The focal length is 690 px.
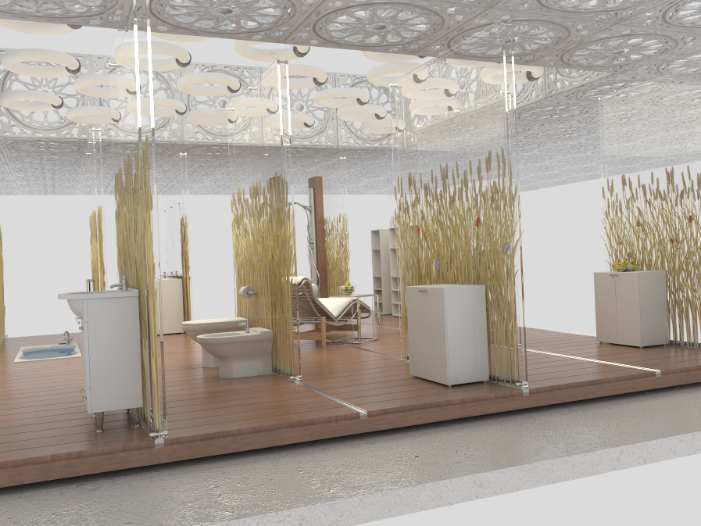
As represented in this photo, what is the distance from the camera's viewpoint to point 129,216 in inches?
177

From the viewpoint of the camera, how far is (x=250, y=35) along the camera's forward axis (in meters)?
5.55

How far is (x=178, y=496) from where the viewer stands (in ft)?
11.2

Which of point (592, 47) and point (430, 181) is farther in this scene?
point (592, 47)

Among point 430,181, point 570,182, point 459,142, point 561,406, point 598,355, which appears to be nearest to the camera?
point 561,406

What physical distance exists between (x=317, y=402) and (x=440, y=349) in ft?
3.37

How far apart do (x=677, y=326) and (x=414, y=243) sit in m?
2.72

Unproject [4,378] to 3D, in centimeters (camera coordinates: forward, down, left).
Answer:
(646, 107, 321)

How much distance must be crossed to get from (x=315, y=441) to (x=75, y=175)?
10.5 m

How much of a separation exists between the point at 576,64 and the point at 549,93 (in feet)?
4.90

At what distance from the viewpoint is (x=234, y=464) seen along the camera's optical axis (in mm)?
3915

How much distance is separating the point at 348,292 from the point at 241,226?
1.79 m

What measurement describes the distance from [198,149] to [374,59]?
185 inches

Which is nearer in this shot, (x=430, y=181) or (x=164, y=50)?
(x=430, y=181)

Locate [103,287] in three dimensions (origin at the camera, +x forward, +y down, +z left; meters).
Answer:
(8.06, 0.28, 2.86)

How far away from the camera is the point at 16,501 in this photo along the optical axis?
3.45m

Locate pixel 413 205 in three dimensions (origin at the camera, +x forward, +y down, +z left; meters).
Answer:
(6.17, -0.51, -0.56)

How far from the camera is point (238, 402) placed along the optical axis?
4.85 meters

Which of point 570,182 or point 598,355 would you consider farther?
point 570,182

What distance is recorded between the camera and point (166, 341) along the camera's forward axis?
9.07 metres

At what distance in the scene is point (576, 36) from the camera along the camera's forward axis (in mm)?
5964

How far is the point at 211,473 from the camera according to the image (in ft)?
12.4

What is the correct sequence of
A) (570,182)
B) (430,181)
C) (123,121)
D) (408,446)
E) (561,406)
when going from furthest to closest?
(570,182) → (430,181) → (561,406) → (123,121) → (408,446)
